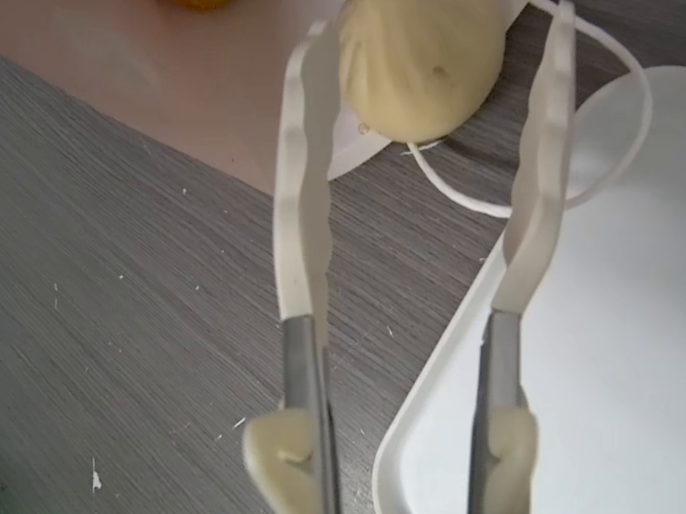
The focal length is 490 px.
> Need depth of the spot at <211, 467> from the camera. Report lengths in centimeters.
29.0 cm.
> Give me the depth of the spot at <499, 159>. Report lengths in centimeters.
22.4 cm.
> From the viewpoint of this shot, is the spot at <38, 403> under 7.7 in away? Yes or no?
No.
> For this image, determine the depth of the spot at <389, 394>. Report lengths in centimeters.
23.8 cm.
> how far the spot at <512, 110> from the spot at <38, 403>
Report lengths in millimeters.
371 mm.
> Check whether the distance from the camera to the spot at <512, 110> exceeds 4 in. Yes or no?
Yes.
